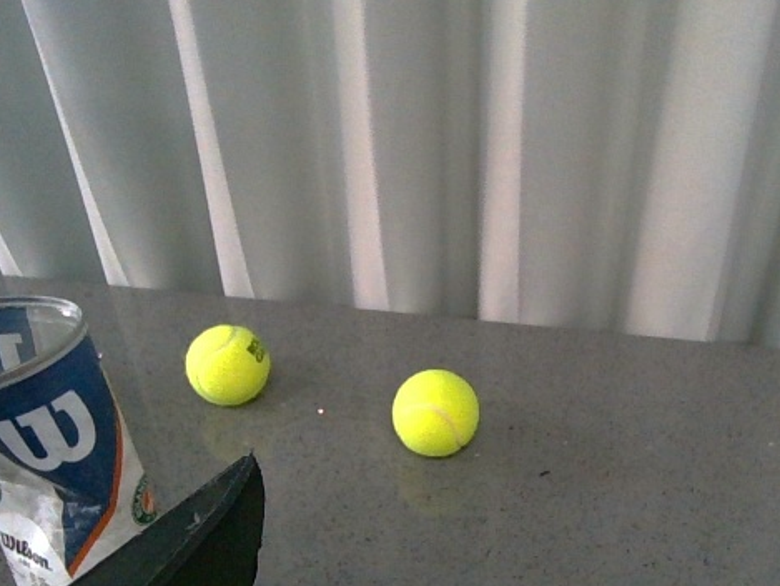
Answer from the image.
How far must the end effector move forward until its tips are level with the tennis can at (34, 425) (cm)? Leave out the unit.
13.3
hmm, the tennis can at (34, 425)... left of my hand or right?
left
